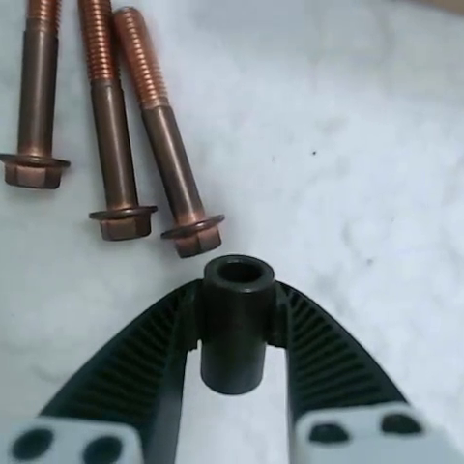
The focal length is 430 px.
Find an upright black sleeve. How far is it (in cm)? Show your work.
Position in the image: (234, 338)
Endpoints: (240, 255), (240, 394)
Size in pixels = 394 - 255 = 139 px
Real size ≈ 4.0 cm
Distance from the camera = focal length · real size / size in pixels = 430 · 4.0 / 139 = 12.4 cm
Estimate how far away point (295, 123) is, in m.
0.143
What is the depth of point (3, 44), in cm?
14.0
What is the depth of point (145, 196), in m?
0.147
